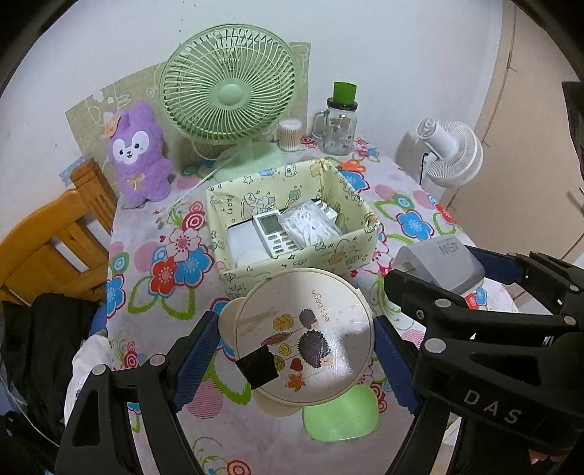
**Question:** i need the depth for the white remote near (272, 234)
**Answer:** 13.2 inches.

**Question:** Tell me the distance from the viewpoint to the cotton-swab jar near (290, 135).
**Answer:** 19.4 inches.

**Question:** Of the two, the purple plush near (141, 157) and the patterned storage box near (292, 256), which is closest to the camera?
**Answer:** The patterned storage box.

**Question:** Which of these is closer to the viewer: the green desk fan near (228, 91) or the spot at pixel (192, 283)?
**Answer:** The green desk fan near (228, 91).

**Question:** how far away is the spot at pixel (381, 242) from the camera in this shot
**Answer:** 14.5 inches.

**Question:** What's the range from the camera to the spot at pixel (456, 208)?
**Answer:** 46.0 inches.

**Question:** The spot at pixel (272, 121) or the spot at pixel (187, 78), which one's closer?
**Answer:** The spot at pixel (187, 78).

